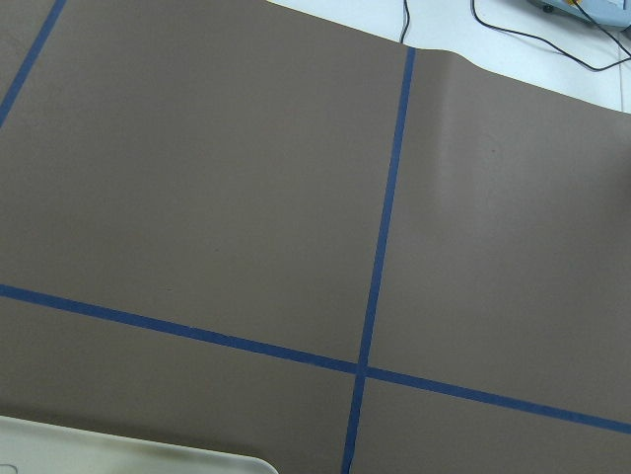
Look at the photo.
<question>how about pixel (341, 380), is it farther than 700 mm from the camera
(Y/N)</question>
<answer>N</answer>
<question>Please estimate how far pixel (79, 197) lies from pixel (485, 447).</question>
<answer>458 mm</answer>
<question>How far into the scene is pixel (341, 227), counting from the camera?</question>
<answer>481 mm</answer>
<question>How far off is pixel (79, 197) from whoever took this picture?</question>
<answer>437 mm</answer>
<question>How far off is pixel (161, 153) from whoever took this picture?</question>
<answer>467 mm</answer>
